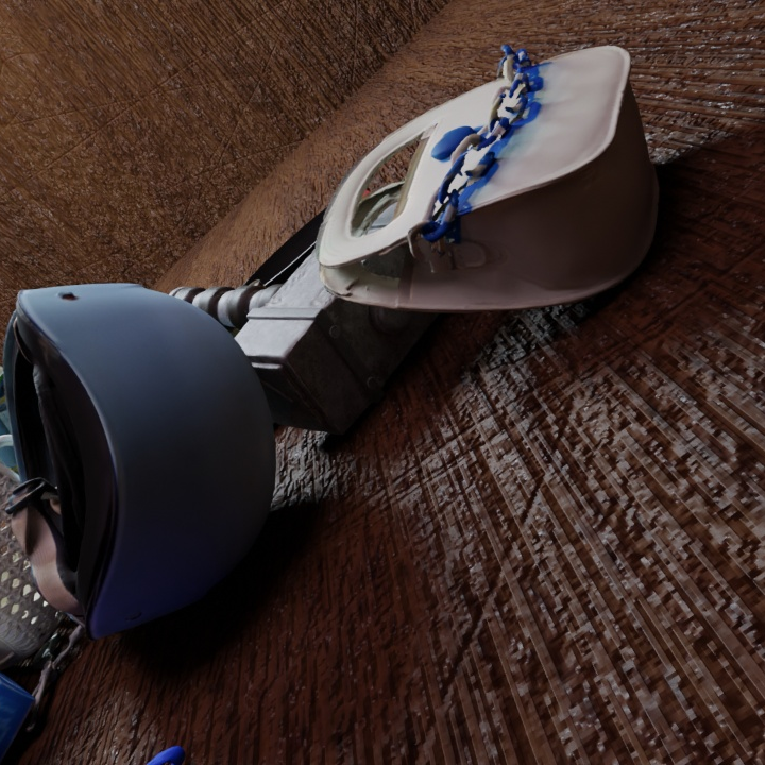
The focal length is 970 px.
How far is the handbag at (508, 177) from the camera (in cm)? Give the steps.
Edges: (324, 214), (658, 212)
True size ~ 19.8 cm
Size in the image = sqrt((658 - 324)**2 + (214 - 212)**2) = 334 px
Distance = focal length * true size / size in the image = 970 * 19.8 / 334 = 57.5 cm
